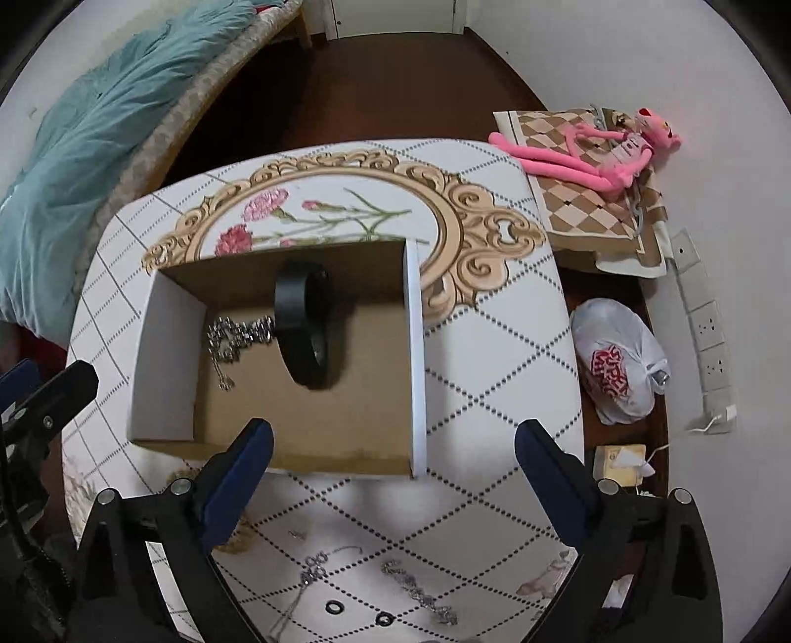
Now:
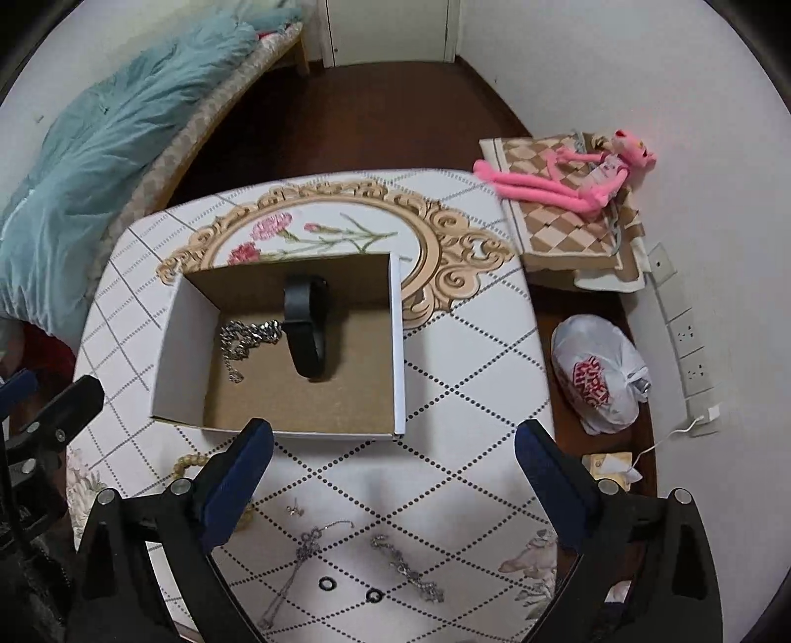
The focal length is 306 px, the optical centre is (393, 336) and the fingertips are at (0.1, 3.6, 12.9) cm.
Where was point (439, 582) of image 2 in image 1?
[454, 606]
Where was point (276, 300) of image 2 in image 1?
[269, 293]
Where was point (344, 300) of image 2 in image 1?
[350, 292]
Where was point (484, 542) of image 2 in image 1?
[503, 566]
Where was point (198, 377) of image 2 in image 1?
[184, 385]
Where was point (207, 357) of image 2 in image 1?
[194, 361]
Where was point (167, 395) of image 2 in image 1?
[147, 408]
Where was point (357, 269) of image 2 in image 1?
[364, 259]
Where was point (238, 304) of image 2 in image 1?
[226, 298]
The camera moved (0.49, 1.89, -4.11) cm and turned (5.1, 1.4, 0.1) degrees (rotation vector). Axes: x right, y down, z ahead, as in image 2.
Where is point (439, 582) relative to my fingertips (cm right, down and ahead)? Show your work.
In image 1: (454, 606)
Lens distortion: too large to triangulate
Depth by eye ≈ 17.8 cm
Right of the camera ≈ 3.6 cm
Down from the camera ≈ 19.2 cm
Offset = (right, down, depth) − fingertips = (3.6, 19.2, 17.8) − (0.1, 3.6, 12.9) = (3.5, 15.6, 4.9) cm
Between the fingers? no
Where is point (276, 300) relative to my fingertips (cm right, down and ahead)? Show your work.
In image 1: (269, 293)
Lens distortion: small
Without the rotation = (269, 293) rotated by (-5.1, -1.4, -0.1) degrees = (261, 320)
Disparity in y = 320 − 300 = 20 px
Pixels from centre = 320 − 336 = -16 px
Depth = (focal length × move down − pixels from centre × move ahead) ÷ disparity = (306 × 1.89 − (-16) × (-4.11)) ÷ 20 = (578.34 − 65.76) ÷ 20 = 512.58 ÷ 20 = 25.6 cm
Right of the camera ≈ -10.4 cm
Down from the camera ≈ -3.2 cm
Offset = (right, down, depth) − fingertips = (-10.4, -3.2, 25.6) − (0.1, 3.6, 12.9) = (-10.5, -6.8, 12.7) cm
Between the fingers? no
